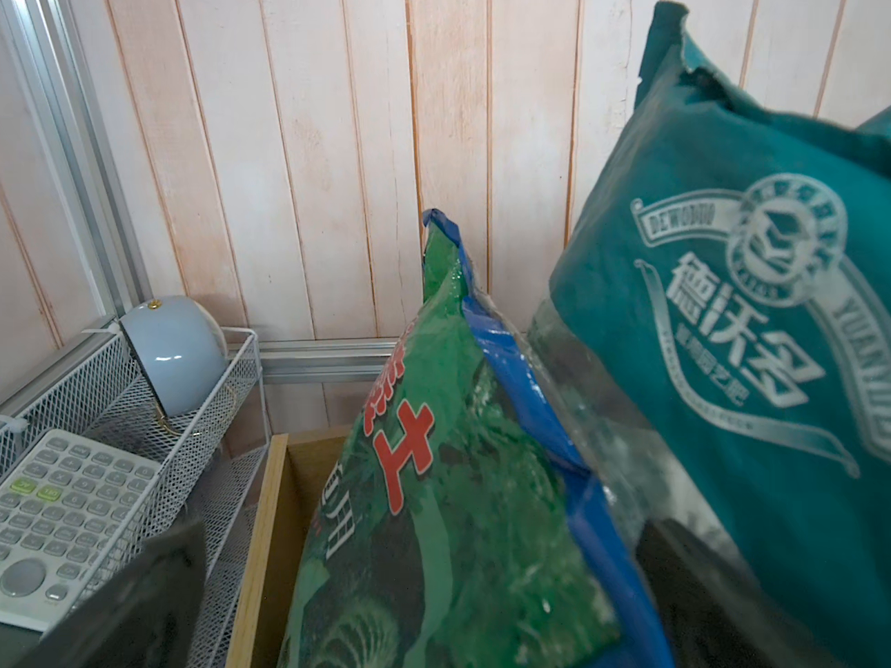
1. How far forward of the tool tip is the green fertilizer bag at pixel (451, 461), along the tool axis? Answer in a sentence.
Depth-wise, along the approach, the green fertilizer bag at pixel (451, 461) lies in front of the fingers by 31 millimeters.
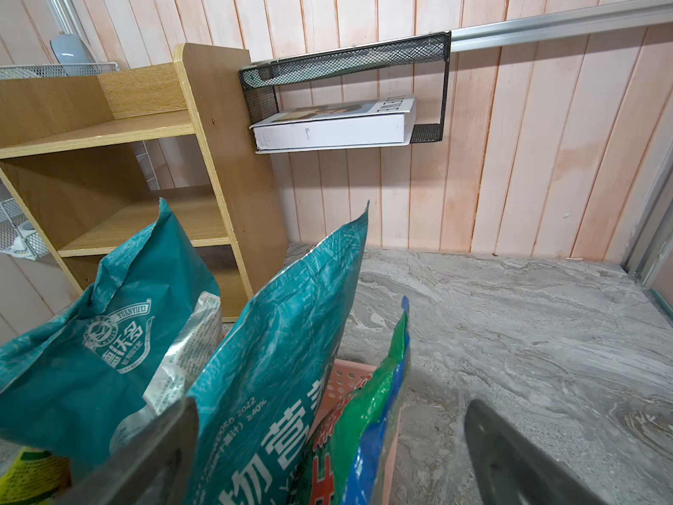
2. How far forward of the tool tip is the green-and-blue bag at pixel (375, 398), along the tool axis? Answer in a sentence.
Depth-wise, along the approach, the green-and-blue bag at pixel (375, 398) lies in front of the fingers by 35 millimeters.
